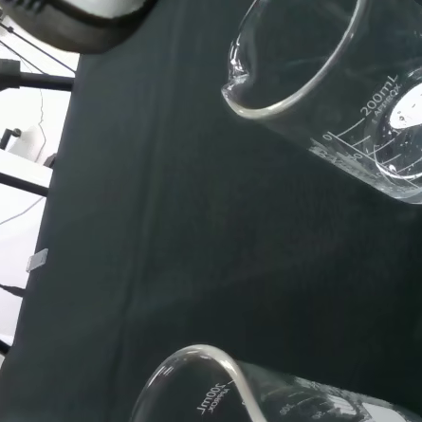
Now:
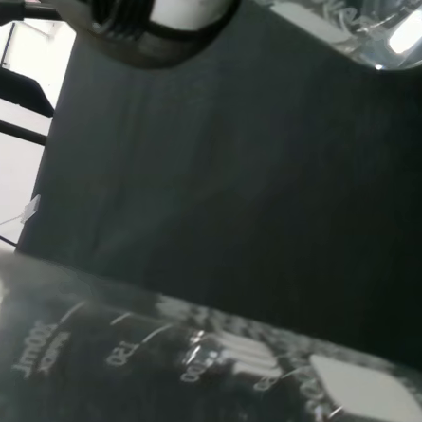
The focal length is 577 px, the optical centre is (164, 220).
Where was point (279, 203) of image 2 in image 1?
[300, 295]
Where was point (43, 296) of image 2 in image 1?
[266, 383]
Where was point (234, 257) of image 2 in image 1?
[267, 328]
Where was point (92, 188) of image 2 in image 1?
[115, 253]
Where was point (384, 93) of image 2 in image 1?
[369, 237]
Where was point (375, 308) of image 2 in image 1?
[372, 369]
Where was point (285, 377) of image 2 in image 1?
[358, 414]
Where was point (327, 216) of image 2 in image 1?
[337, 309]
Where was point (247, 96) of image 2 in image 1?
[265, 212]
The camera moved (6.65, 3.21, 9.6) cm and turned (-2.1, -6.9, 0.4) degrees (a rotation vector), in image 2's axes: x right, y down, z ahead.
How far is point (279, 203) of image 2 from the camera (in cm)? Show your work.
Same point in image 1: (300, 295)
Lens distortion: small
With the camera's turn undone = (300, 295) rotated by (2.1, 6.9, -0.4) degrees = (376, 275)
Disparity in x = 376 - 279 = 97 px
Pixels from centre = 376 - 164 = 212 px
Depth = (focal length * move right - pixels from centre * move ahead) / disparity = (577 * 6.65 - 212 * 9.6) / 97 = (3837.05 - 2035.2) / 97 = 1801.85 / 97 = 18.6 cm
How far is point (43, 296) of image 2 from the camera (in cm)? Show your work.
Same point in image 1: (266, 383)
Lens distortion: small
With the camera's turn undone = (266, 383) rotated by (2.1, 6.9, -0.4) degrees = (339, 364)
Disparity in x = 339 - 43 = 296 px
Pixels from centre = 339 - 164 = 175 px
Depth = (focal length * move right - pixels from centre * move ahead) / disparity = (577 * 6.65 - 175 * 9.6) / 296 = (3837.05 - 1680) / 296 = 2157.05 / 296 = 7.3 cm
